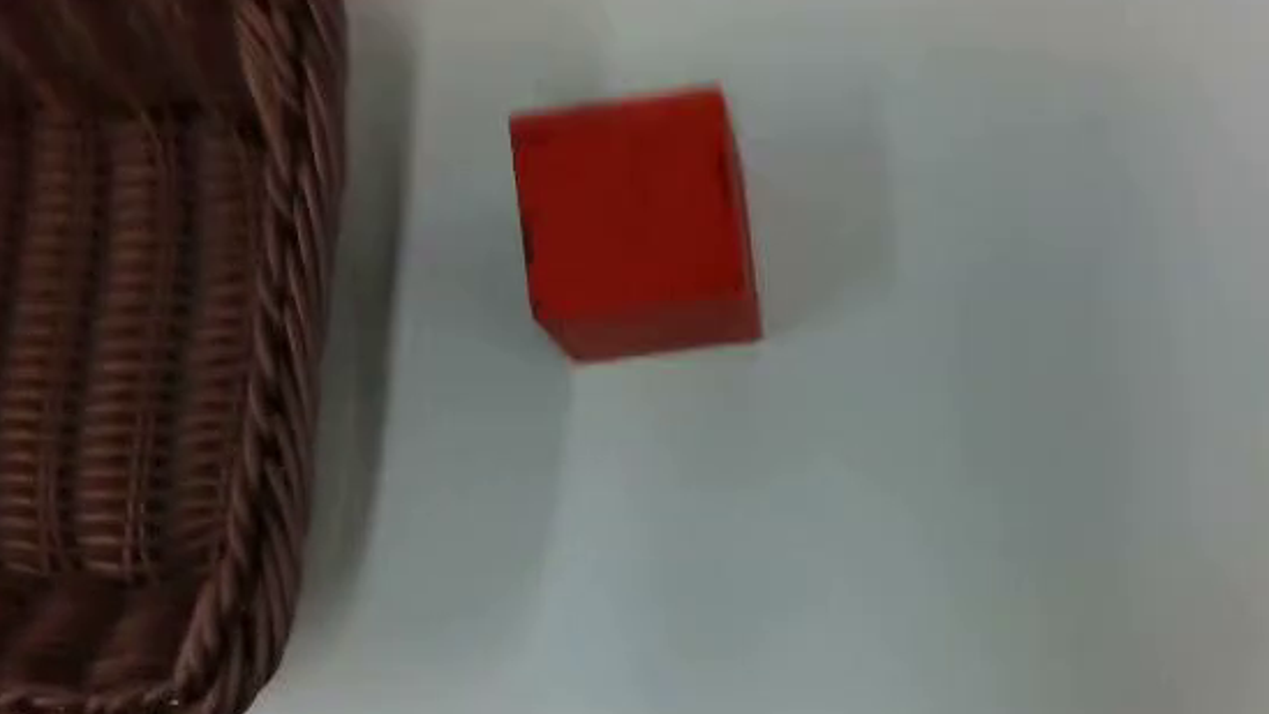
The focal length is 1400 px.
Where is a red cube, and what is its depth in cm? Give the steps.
Pixel: (636, 250)
Endpoints: (618, 102), (651, 352)
Size in the image = √((651 − 618)² + (352 − 102)²) = 252 px
Real size ≈ 6.0 cm
Distance = focal length × real size ÷ size in the image = 1400 × 6.0 ÷ 252 = 33.3 cm
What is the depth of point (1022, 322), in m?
0.356
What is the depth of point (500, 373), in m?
0.368
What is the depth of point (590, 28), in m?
0.377
